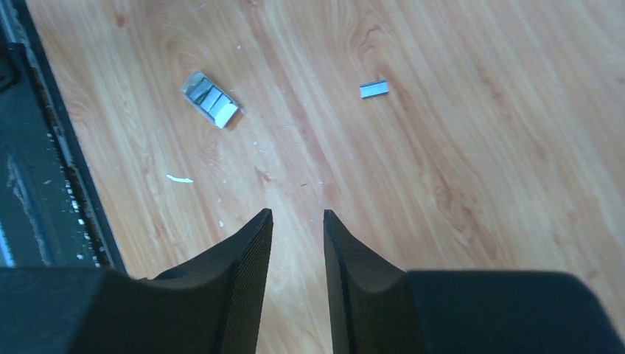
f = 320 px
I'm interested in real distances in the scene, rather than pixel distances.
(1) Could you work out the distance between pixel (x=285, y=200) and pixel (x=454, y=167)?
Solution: ~169 mm
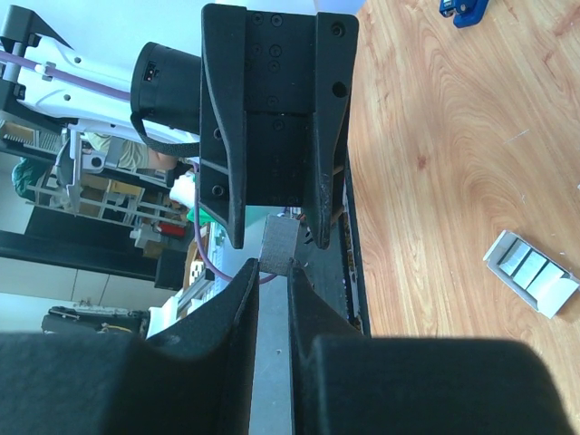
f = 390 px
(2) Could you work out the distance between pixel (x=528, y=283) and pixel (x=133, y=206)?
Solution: ~4826 mm
